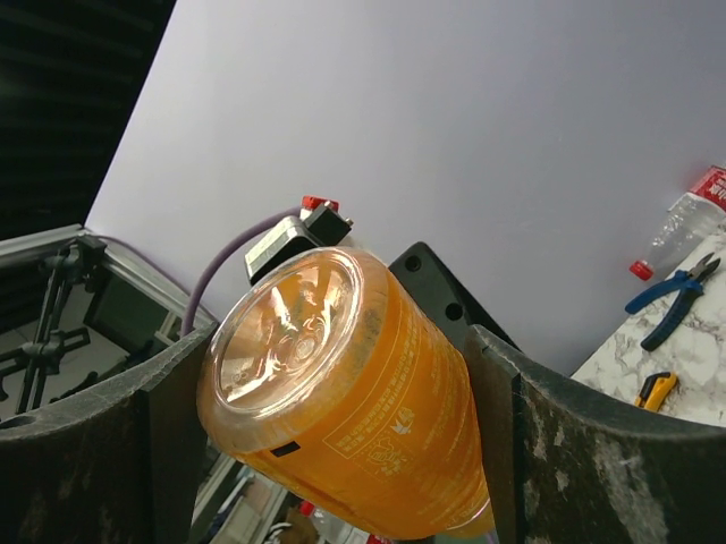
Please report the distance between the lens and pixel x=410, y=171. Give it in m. Approximately 0.742 metres
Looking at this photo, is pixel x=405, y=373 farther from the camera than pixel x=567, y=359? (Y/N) N
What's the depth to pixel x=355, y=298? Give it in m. Approximately 0.107 metres
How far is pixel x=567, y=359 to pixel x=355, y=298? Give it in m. Approximately 0.783 metres
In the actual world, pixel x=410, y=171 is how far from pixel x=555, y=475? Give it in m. Approximately 0.703 metres
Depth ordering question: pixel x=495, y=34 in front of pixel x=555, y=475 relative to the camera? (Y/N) N
